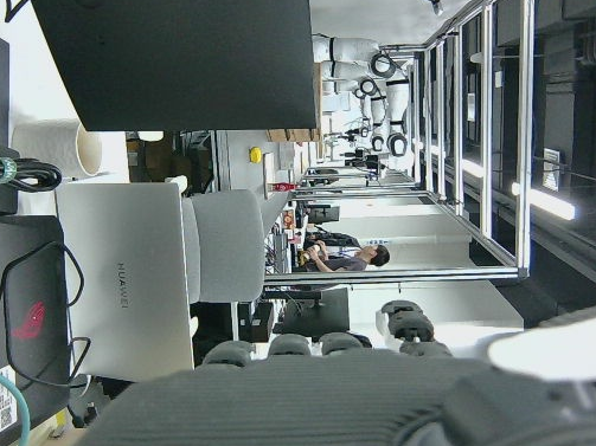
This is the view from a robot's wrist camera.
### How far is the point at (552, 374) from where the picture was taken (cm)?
10.1

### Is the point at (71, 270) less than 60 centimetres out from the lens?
no

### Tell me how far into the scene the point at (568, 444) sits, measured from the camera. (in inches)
2.7

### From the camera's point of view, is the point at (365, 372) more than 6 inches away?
no

